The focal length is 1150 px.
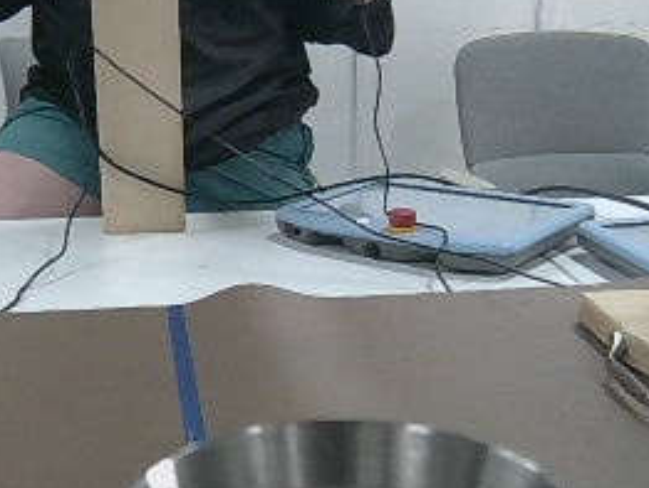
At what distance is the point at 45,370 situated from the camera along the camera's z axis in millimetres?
613

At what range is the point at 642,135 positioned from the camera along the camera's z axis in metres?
2.44

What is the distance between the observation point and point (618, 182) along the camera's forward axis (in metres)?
2.37

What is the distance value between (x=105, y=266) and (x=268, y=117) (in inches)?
20.46

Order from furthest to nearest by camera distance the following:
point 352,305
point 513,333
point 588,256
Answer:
1. point 588,256
2. point 352,305
3. point 513,333

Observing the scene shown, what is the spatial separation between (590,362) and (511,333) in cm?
6.0

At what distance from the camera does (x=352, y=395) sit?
22.84 inches

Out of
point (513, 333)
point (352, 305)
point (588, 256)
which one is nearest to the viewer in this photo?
point (513, 333)

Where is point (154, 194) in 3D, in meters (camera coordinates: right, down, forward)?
(-0.192, -0.056, 1.301)

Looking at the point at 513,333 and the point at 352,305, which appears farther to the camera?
the point at 352,305

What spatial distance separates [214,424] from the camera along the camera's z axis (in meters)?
0.54

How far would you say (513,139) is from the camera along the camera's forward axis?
7.803 feet

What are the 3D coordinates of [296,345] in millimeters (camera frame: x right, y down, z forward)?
(-16, 58, 652)

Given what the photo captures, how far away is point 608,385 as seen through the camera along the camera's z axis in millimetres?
596

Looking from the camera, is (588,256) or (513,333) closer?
(513,333)

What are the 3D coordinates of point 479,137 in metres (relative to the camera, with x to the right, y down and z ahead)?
(0.310, -0.213, 2.358)

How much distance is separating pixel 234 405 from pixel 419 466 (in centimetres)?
34.8

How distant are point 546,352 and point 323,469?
427mm

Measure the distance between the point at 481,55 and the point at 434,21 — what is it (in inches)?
13.61

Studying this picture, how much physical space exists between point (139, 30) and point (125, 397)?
761 mm

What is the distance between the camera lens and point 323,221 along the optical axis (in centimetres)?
125.1

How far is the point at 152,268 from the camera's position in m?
1.18
